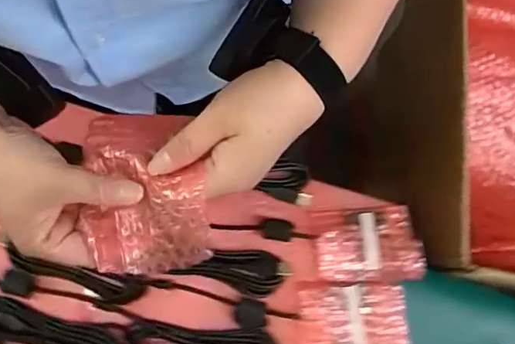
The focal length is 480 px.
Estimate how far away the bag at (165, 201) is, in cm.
32.4
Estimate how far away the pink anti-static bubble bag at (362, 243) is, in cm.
48.7
